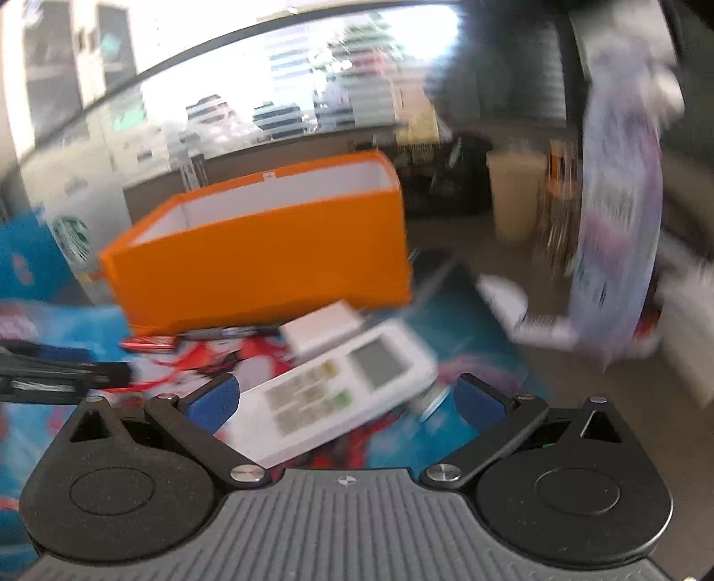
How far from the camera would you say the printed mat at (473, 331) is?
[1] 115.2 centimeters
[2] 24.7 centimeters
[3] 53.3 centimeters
[2] 24.7 centimeters
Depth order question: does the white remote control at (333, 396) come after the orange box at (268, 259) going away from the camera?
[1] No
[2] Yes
[1] No
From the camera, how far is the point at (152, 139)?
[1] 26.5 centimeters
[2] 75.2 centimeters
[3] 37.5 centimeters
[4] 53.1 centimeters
[4] 53.1 centimeters
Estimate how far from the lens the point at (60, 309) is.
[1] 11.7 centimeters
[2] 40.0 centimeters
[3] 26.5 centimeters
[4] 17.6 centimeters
[2] 40.0 centimeters
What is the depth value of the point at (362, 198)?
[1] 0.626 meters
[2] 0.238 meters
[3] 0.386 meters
[2] 0.238 meters
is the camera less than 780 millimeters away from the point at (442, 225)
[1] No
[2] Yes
[2] Yes
